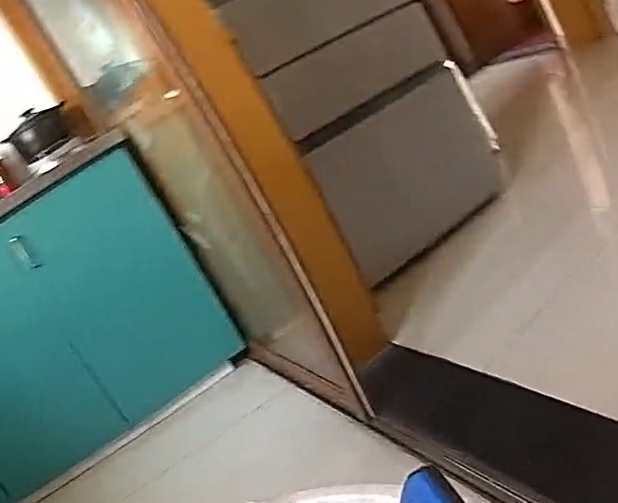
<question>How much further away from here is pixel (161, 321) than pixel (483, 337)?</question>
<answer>0.29 metres</answer>
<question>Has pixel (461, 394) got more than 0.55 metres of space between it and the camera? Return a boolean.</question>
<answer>true</answer>
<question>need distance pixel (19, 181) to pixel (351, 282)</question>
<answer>1.18 metres</answer>
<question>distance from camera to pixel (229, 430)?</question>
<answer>1.39 metres</answer>
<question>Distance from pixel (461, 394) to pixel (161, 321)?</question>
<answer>0.86 metres</answer>
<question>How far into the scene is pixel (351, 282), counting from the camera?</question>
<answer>1.34 metres</answer>
